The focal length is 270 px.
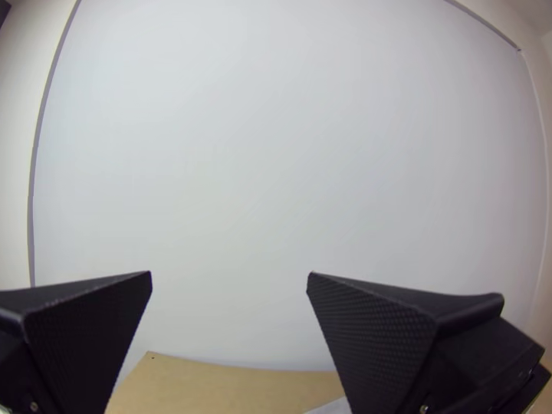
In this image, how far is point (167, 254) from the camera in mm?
534

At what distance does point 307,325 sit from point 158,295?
1.138 ft

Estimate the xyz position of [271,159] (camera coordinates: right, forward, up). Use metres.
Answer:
(-0.009, 0.553, 0.100)

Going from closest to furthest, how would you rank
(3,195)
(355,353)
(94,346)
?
(94,346) → (355,353) → (3,195)

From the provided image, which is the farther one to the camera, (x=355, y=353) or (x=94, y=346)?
(x=355, y=353)

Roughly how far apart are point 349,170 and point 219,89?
33.9cm

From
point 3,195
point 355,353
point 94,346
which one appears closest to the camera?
point 94,346

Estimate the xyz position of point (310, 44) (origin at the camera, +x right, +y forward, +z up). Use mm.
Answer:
(99, 555, 391)

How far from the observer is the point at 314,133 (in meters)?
0.561

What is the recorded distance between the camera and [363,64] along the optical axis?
1.859ft

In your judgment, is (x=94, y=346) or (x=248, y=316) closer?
(x=94, y=346)

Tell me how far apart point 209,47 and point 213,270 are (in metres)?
0.522

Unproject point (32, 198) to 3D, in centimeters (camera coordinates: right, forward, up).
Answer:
(-66.6, 50.4, 2.8)

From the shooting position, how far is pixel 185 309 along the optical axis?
0.536 metres

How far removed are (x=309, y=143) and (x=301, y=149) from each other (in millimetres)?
22

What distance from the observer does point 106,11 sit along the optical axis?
20.10 inches

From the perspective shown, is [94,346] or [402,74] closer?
[94,346]

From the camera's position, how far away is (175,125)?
0.535m

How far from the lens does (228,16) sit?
53.9cm

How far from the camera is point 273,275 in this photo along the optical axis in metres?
0.554

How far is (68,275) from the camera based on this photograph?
1.684 ft

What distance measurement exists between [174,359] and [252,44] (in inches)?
30.37

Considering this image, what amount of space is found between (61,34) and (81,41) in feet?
0.415
